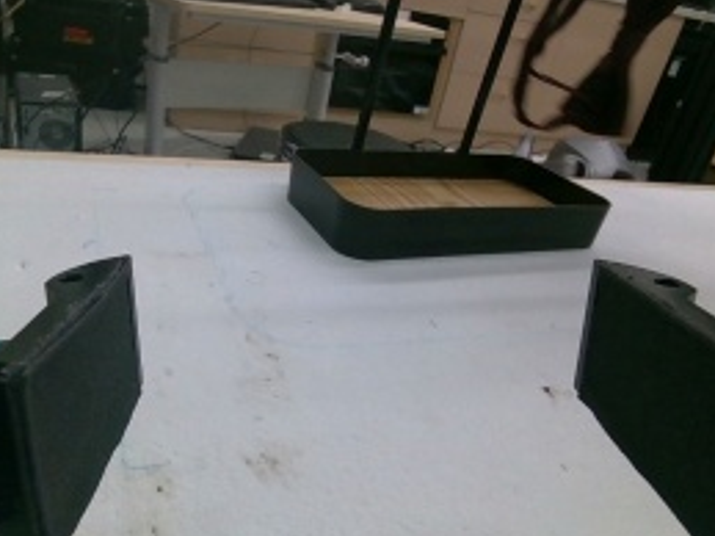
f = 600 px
- pixel <456, 31> depth value: 280cm
- farther item, pixel <288, 103> vs pixel <305, 352>: pixel <288, 103>
- line length pixel <567, 352> to pixel <249, 388>: 16cm
- pixel <683, 227> depth (from camera): 51cm
- pixel <59, 426> distance from lens: 7cm
- depth to pixel <249, 388>: 22cm
- measured depth of pixel <567, 352>: 30cm
